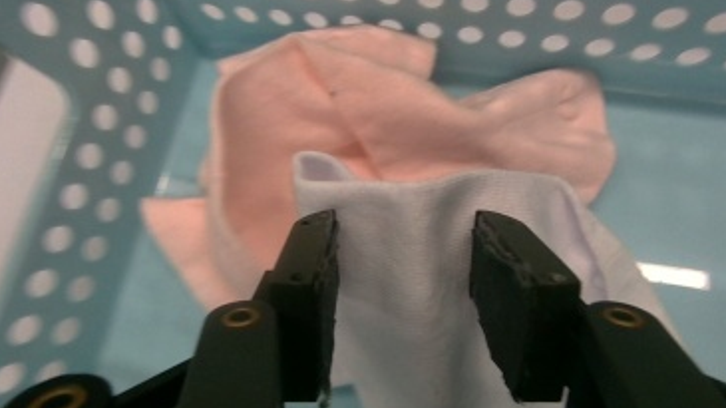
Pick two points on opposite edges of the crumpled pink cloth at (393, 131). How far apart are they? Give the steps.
True size ≈ 17.3 cm
Edges: (142, 202), (590, 76)
Apparent size = √((590 − 142)² + (202 − 76)²) = 465 px
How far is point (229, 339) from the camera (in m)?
0.064
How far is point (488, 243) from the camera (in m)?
0.090
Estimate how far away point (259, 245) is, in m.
0.153
